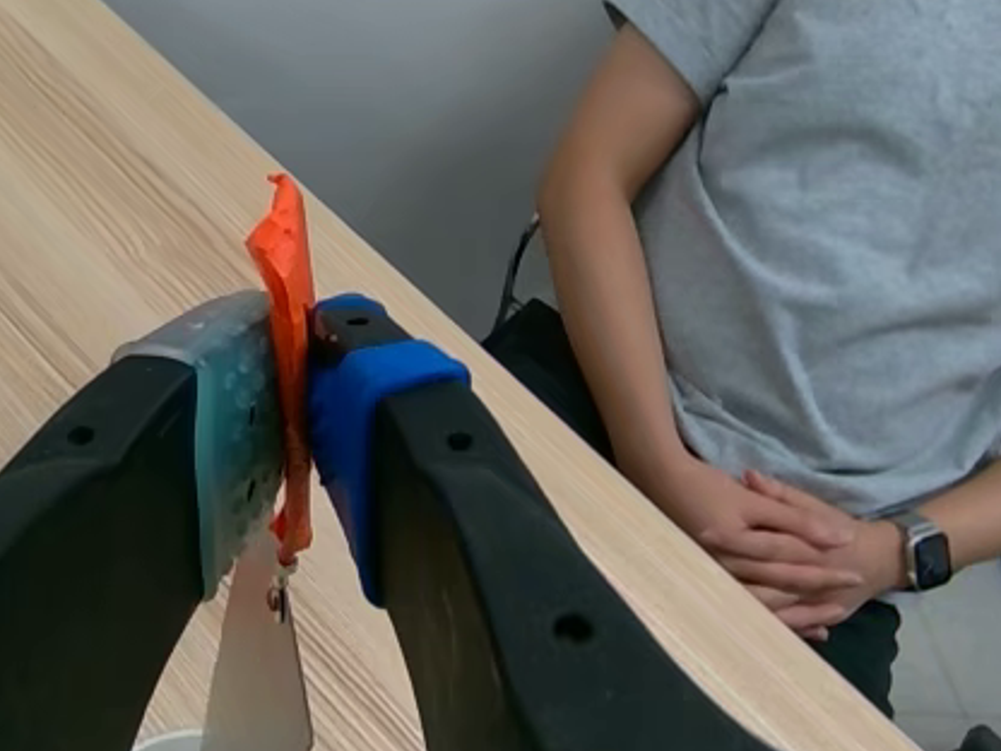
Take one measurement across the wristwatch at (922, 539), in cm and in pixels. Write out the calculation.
Real size ≈ 5.6 cm
Endpoints: (916, 513), (934, 585)
Apparent size = √((934 − 916)² + (585 − 513)²) = 74 px
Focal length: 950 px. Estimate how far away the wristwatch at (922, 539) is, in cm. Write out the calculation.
Distance = focal length × real size ÷ apparent size = 950 × 5.6 ÷ 74 = 71.9 cm
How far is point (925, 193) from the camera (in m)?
0.705
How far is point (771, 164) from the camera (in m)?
0.747
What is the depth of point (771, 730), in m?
0.466
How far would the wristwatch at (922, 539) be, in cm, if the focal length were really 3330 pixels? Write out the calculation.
Distance = focal length × real size ÷ apparent size = 3330 × 5.6 ÷ 74 = 252.0 cm
